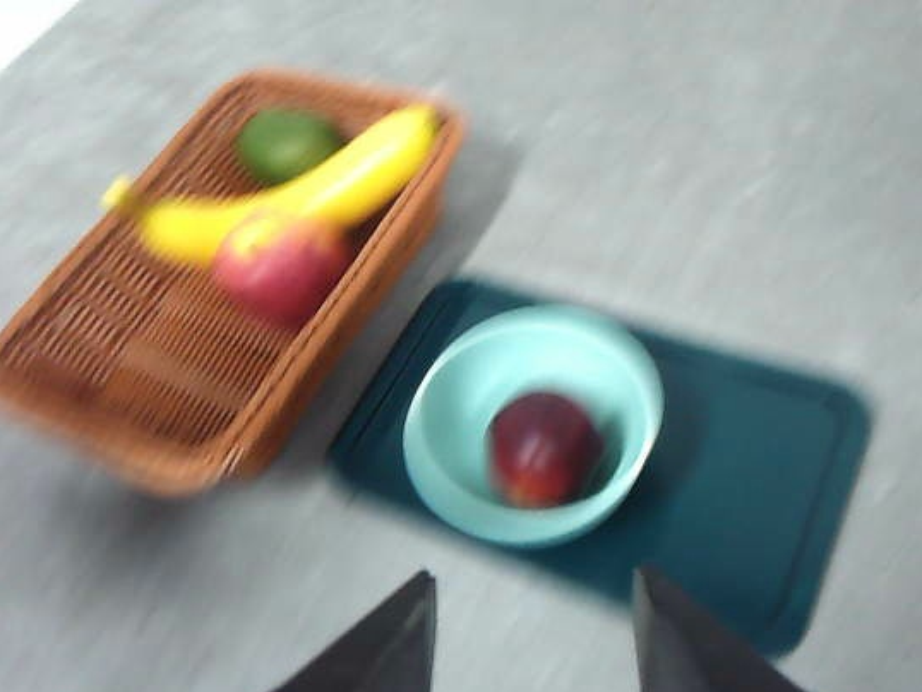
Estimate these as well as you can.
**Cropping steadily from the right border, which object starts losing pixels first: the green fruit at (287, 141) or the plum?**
The plum

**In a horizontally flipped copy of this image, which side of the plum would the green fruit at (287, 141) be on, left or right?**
Right

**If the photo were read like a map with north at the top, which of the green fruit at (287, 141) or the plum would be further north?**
The green fruit

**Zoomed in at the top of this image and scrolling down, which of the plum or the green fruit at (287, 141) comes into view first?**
The green fruit

